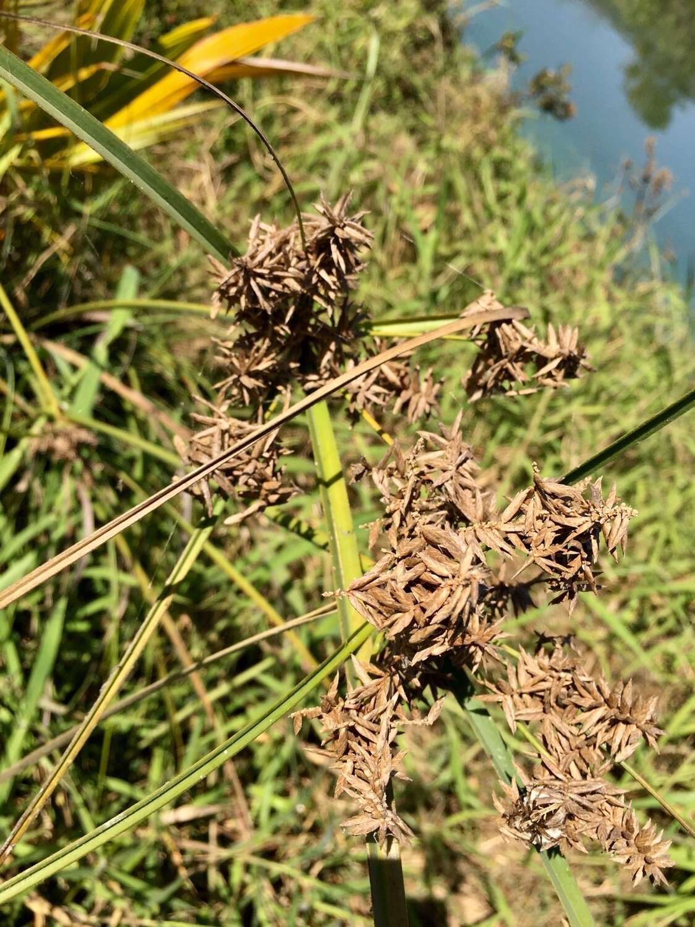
estimated width of the clump of dried florets at (464, 630): 7.6 cm
the yellow leaf at (206, 63) camera distance: 45.6 cm
estimated width of the green stem at (335, 511): 0.7 cm
